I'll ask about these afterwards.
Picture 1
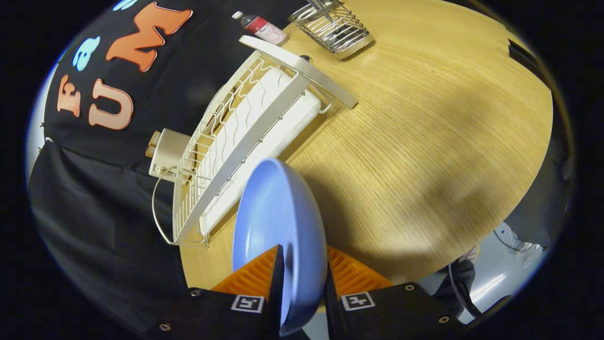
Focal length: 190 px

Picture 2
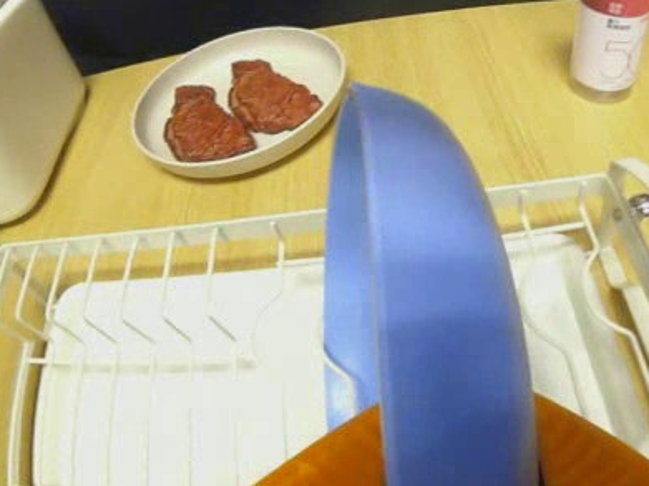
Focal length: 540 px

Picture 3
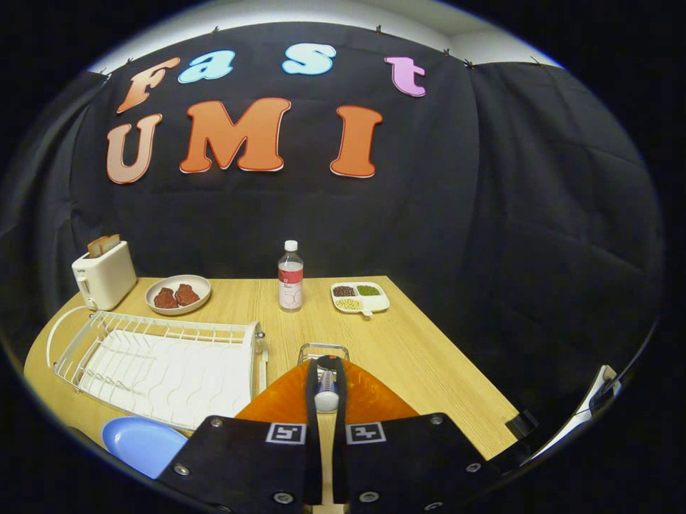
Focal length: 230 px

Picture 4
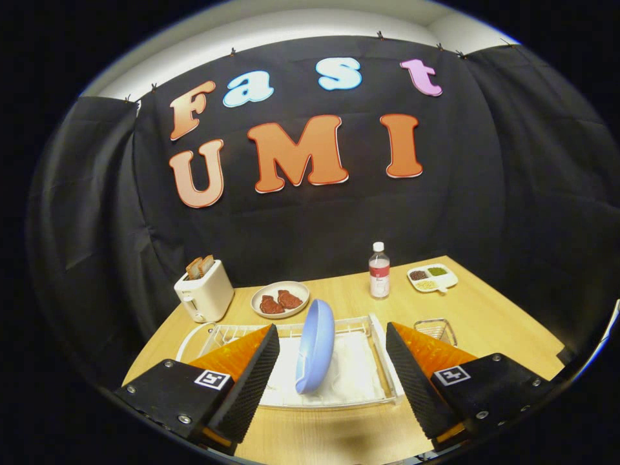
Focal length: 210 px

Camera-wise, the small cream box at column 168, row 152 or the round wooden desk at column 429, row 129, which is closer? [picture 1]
The round wooden desk.
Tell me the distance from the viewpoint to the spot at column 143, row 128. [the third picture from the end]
440 mm.
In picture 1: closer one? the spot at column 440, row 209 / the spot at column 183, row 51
The spot at column 440, row 209.
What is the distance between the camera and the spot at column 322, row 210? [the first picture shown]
168 mm.
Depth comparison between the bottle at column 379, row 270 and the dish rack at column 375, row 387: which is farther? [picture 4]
The bottle.
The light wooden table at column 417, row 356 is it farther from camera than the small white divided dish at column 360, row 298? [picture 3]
No.
